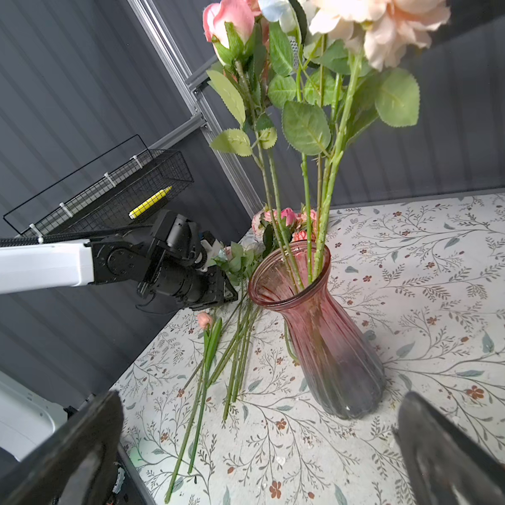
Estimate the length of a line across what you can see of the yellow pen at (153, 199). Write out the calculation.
Actual size ≈ 12.3 cm
Opposite edges: (129, 217), (172, 186)
Size in pixels = √((172 - 129)² + (217 - 186)²) = 53 px
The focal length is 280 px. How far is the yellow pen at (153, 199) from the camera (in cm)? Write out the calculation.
Depth = focal length × actual size / size in pixels = 280 × 12.3 / 53 = 65.0 cm
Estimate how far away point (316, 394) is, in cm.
36.3
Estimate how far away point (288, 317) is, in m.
0.30
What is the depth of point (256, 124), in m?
0.28
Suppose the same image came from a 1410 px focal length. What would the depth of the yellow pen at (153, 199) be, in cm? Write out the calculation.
Depth = focal length × actual size / size in pixels = 1410 × 12.3 / 53 = 327.2 cm
